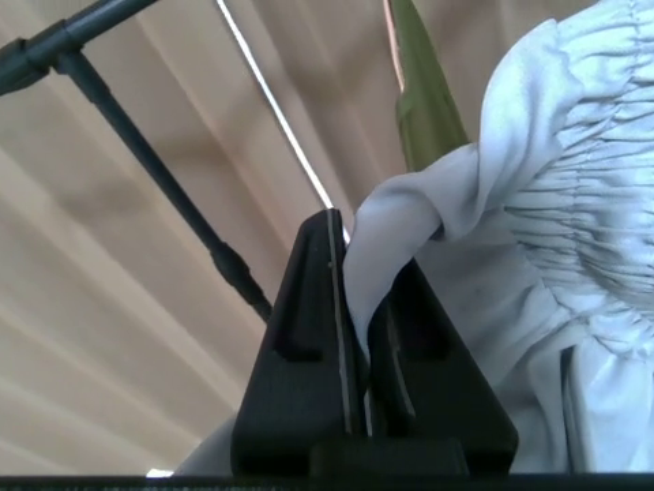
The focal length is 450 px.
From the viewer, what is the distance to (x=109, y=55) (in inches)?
21.01

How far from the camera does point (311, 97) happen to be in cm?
64.5

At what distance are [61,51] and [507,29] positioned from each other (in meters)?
0.557

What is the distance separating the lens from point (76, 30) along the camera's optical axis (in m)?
0.364

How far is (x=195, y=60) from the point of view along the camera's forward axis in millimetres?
558

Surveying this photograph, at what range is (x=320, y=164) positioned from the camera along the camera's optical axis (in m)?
0.723

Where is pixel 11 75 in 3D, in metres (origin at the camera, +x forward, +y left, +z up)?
(0.363, 0.266, 0.143)

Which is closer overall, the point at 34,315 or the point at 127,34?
the point at 127,34

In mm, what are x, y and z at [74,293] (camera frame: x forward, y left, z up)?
(721, 420, -80)

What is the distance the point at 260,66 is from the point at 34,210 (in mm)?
384

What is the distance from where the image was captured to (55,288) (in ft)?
2.318

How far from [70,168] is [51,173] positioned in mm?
28

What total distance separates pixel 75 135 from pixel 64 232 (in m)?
0.160

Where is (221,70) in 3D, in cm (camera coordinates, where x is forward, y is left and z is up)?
(57.4, 13.8, 23.0)

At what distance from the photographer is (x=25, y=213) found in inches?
24.44

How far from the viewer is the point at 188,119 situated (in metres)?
0.601

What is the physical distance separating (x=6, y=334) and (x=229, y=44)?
0.615m

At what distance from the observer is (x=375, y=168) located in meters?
0.773

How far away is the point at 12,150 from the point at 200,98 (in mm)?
256
